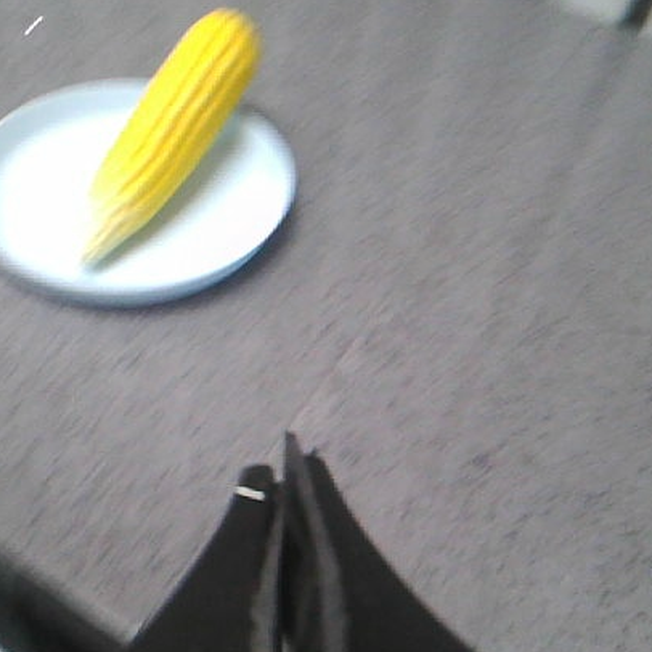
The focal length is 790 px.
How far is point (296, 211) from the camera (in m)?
0.48
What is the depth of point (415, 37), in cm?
64.2
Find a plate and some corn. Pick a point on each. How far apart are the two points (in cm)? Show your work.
Plate: pixel (26, 175), depth ≈ 47.6 cm
Corn: pixel (193, 92), depth ≈ 45.6 cm
Gap across the image ≈ 11.1 cm
Depth gap = 47.6 − 45.6 = 2.0 cm
Distance = √(gap across the image² + depth gap²) = √(11.1² + 2.0²) = 11.3 cm
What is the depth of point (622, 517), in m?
0.35
